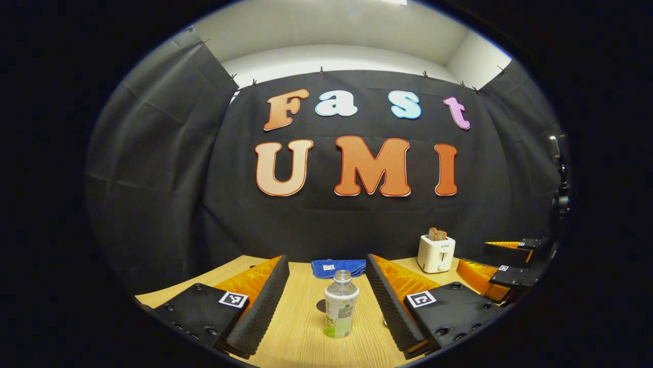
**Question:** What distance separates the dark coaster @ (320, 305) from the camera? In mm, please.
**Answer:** 337

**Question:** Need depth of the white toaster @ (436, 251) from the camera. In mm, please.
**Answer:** 476

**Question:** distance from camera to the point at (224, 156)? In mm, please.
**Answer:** 812

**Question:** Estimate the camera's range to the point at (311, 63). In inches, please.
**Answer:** 40.3

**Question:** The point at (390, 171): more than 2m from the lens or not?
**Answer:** no

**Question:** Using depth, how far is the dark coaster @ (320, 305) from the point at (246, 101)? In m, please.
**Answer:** 1.340

